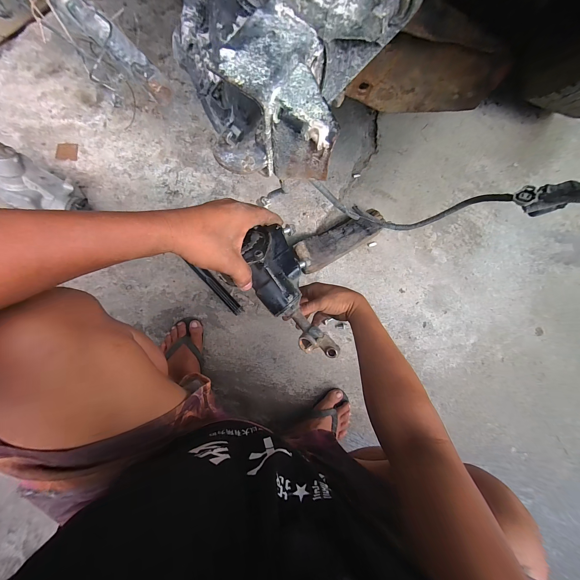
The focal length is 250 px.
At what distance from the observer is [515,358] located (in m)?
0.740

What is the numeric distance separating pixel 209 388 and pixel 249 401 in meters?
0.234

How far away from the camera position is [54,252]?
0.644ft

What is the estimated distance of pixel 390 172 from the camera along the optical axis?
2.594ft

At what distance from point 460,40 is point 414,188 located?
1.826 feet

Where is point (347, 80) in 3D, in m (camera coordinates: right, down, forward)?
(0.063, -0.229, 0.273)

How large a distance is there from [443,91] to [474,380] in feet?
2.380

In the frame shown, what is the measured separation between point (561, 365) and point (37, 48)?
5.930ft

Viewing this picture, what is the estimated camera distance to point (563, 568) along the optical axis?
663 mm

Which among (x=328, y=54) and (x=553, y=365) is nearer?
(x=328, y=54)

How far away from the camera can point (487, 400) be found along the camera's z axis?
70.8 cm

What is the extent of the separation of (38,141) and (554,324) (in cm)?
159.6

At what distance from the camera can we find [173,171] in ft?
2.296

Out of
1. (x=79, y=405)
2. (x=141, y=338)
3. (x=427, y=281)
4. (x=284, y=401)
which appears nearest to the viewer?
(x=79, y=405)

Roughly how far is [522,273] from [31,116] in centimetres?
150.3

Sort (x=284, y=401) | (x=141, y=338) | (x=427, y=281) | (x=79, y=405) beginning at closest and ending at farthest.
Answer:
1. (x=79, y=405)
2. (x=141, y=338)
3. (x=284, y=401)
4. (x=427, y=281)

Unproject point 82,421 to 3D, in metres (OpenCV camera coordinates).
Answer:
(-0.207, 0.131, 0.250)

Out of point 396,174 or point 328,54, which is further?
point 396,174

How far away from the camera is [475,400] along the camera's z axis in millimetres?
707

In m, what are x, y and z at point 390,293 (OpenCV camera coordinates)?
(0.290, 0.010, 0.723)

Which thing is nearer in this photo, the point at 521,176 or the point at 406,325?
the point at 406,325

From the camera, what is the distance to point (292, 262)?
1.135 feet

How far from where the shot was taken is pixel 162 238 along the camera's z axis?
0.802 ft
